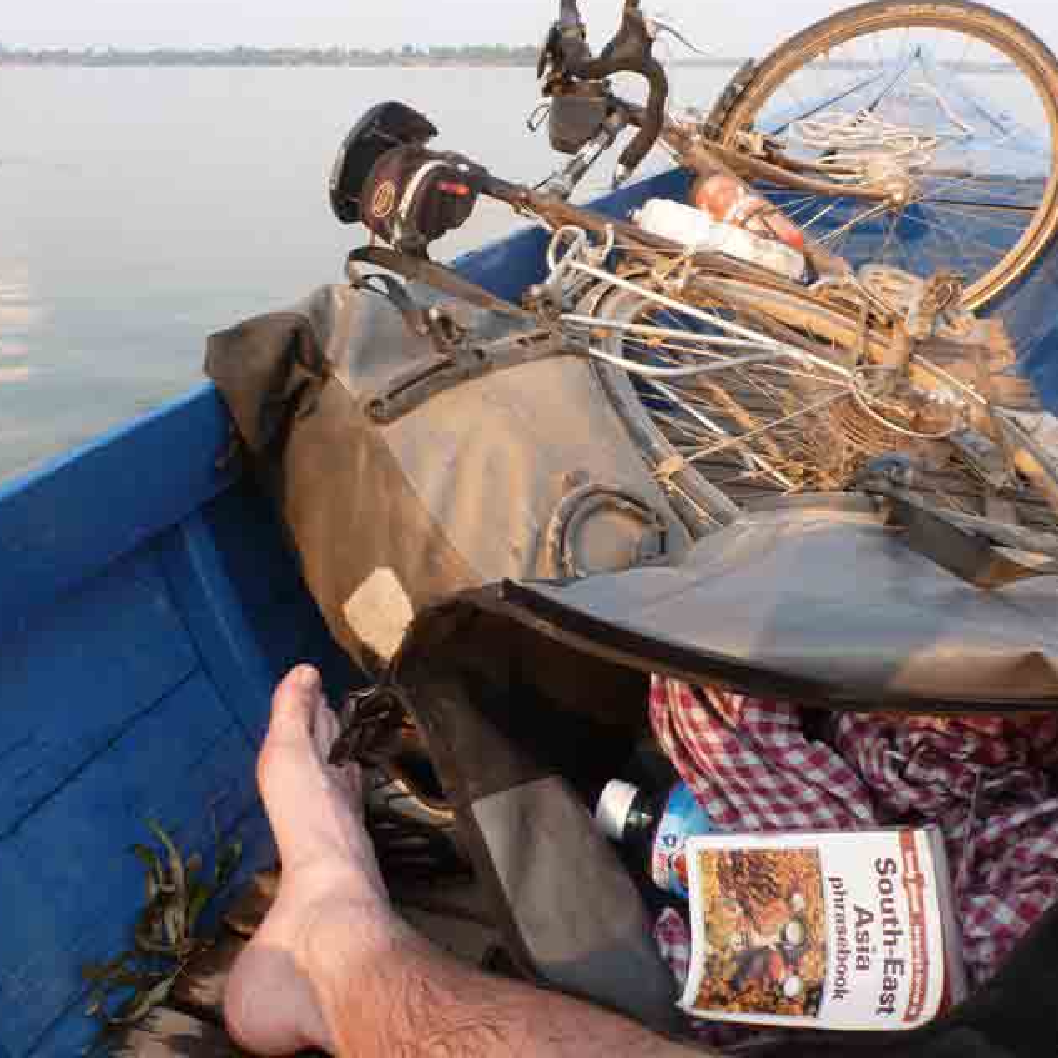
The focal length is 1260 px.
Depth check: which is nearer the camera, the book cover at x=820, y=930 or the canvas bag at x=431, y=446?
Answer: book cover
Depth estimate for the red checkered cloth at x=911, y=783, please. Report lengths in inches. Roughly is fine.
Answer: 28
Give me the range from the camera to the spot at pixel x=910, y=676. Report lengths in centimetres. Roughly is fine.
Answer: 63
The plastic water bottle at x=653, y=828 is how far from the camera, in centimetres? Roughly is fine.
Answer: 76
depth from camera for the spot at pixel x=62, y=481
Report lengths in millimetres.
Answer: 880
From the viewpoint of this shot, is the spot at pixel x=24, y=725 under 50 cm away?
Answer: no
